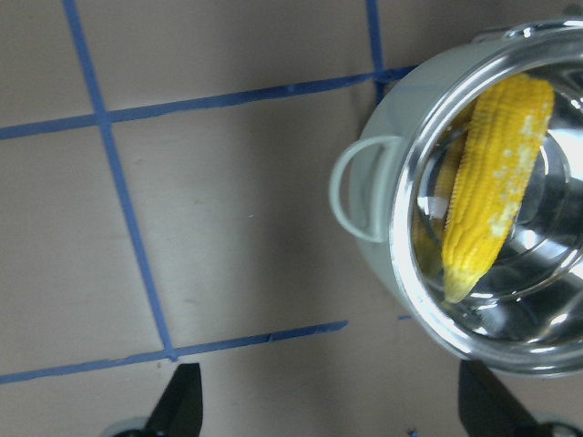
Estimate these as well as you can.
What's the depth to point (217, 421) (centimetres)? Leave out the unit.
47.8
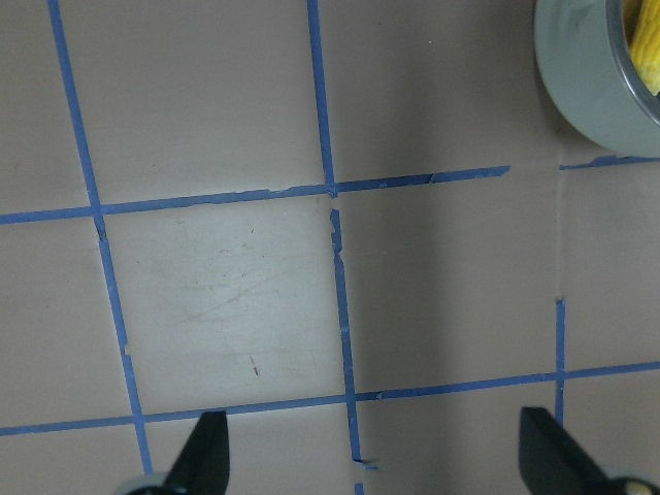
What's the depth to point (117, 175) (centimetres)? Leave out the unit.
47.2
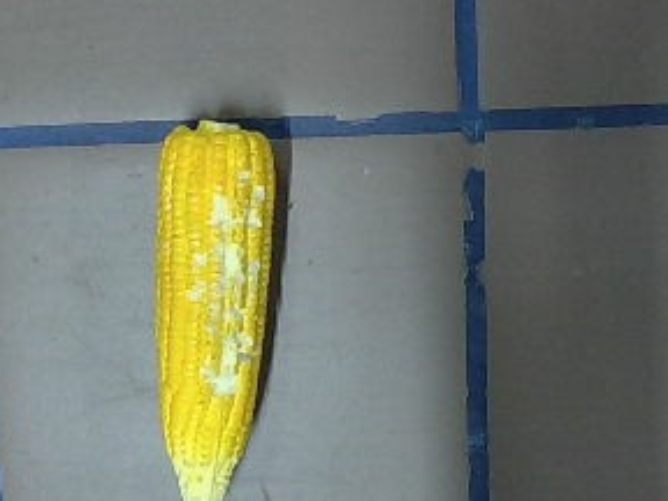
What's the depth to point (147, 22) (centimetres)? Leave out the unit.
48.9
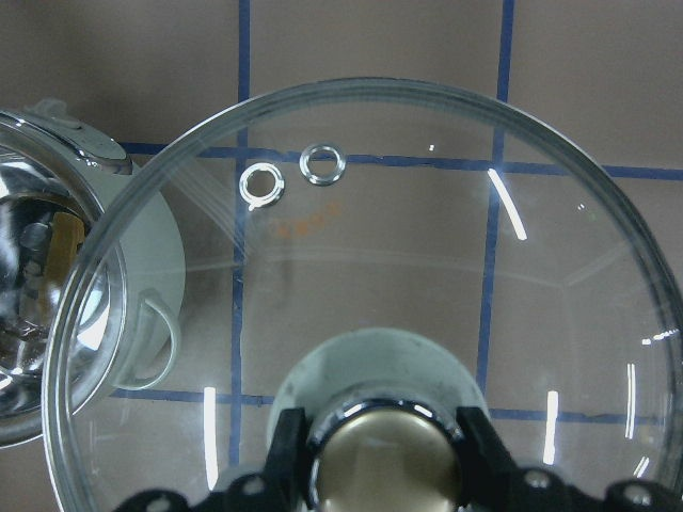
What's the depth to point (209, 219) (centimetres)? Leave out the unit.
44.9
